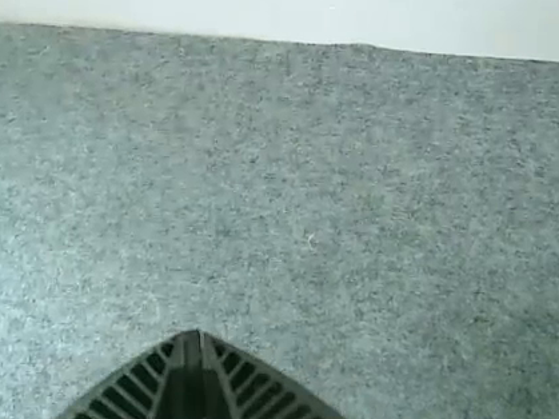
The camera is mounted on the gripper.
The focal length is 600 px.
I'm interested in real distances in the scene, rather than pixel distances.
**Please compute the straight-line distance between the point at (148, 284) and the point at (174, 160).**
4.3 inches.

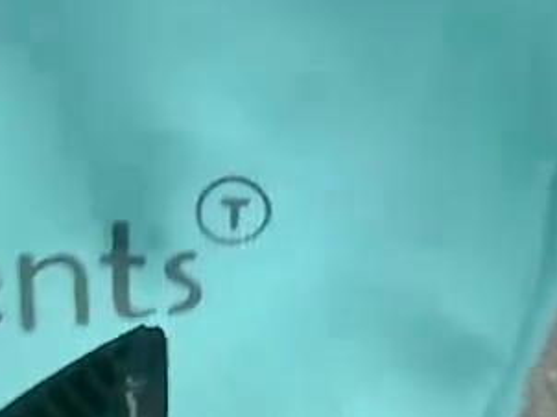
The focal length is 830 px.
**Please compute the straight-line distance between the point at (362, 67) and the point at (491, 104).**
0.9 inches.

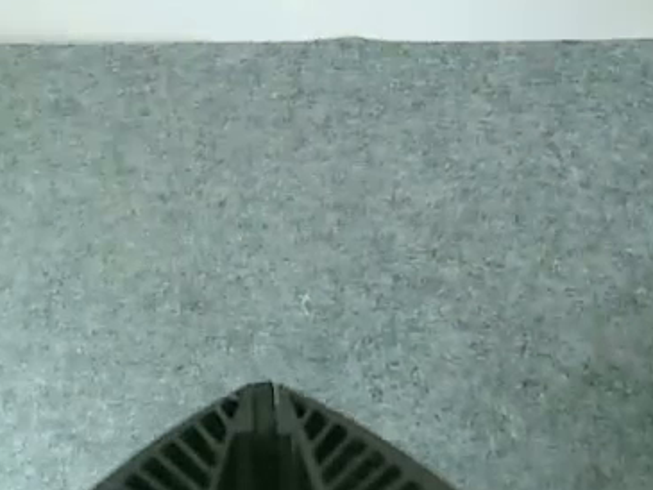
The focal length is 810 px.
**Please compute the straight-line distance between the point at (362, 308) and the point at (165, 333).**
4.2 inches.

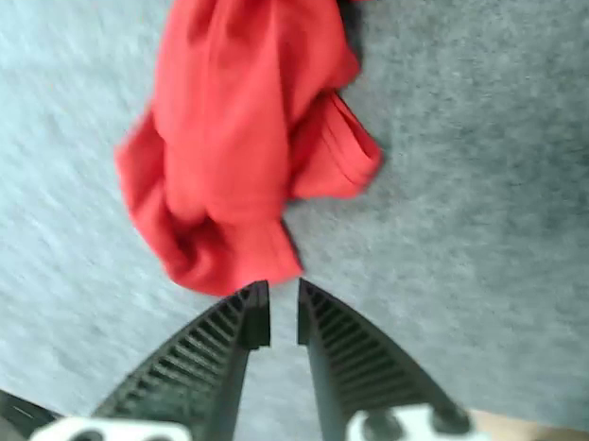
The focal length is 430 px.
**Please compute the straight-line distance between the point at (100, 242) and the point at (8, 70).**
7.1 inches.

